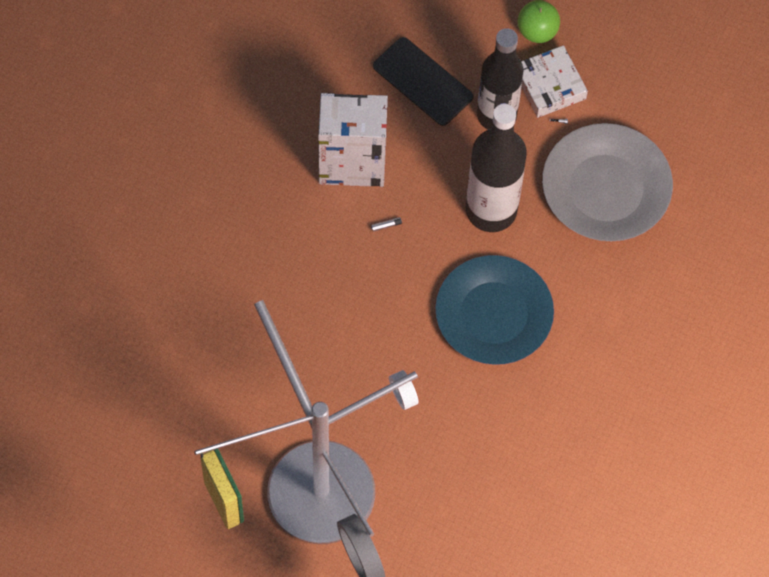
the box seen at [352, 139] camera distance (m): 3.4
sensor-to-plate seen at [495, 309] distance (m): 3.5
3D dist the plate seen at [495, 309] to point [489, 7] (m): 0.5
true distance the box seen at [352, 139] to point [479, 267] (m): 0.3
